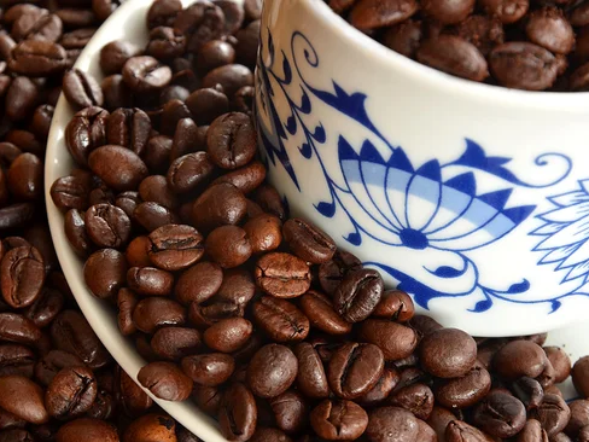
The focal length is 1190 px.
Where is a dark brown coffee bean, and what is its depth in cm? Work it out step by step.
Location: (454, 57)
Endpoints: (419, 46), (488, 69)
Size in the image = √((488 - 419)² + (69 - 46)²) = 73 px
True size ≈ 1.2 cm
Distance = focal length × true size / size in the image = 1190 × 1.2 / 73 = 19.6 cm
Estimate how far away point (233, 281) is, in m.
0.226
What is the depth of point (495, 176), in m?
0.196
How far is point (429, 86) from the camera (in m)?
0.187
